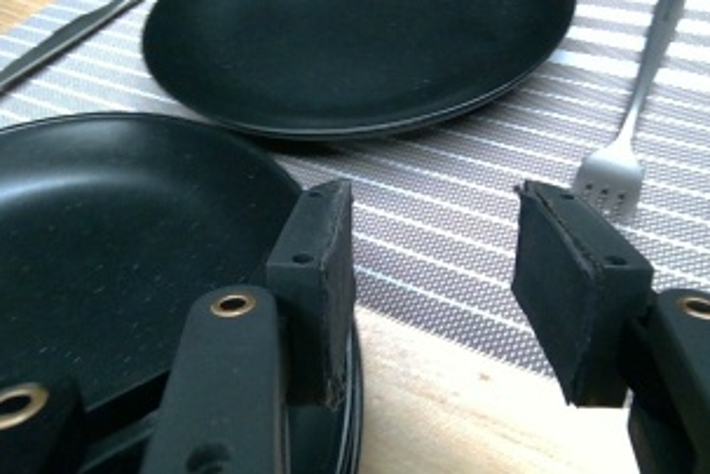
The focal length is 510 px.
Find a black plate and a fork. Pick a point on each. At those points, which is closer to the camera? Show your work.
Black plate: at (343, 31), depth: about 26.5 cm
Fork: at (608, 181), depth: about 19.5 cm
Compare the depths: 19.5 < 26.5
Closer to the camera: fork
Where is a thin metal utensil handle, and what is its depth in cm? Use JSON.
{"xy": [671, 5], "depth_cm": 26.1}
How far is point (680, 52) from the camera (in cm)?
24.2
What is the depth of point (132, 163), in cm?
18.9
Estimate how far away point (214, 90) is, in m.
0.23
